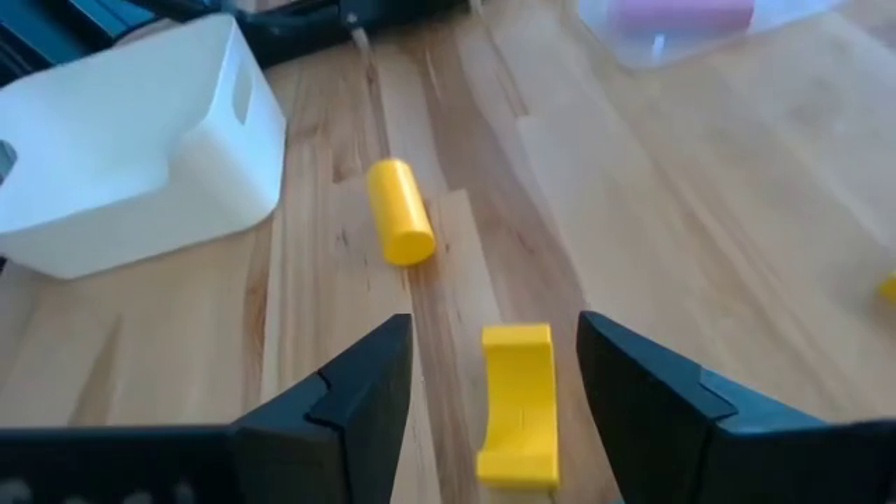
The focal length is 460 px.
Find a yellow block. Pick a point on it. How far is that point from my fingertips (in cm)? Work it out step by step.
Where the fingertips would meet: at (501, 331), depth ≈ 10.9 cm
Yellow block: at (518, 462), depth ≈ 16.8 cm
Ahead = object depth - fingertip depth = 16.8 - 10.9 = 5.9 cm
Right of the fingertips ≈ 1.2 cm
Down from the fingertips ≈ 5.9 cm
Straight-line distance = √(ahead² + right² + down²) = √(5.9² + 1.2² + 5.9²) = 8.4 cm
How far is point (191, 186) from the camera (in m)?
0.269
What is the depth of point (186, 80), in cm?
34.8
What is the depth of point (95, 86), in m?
0.341
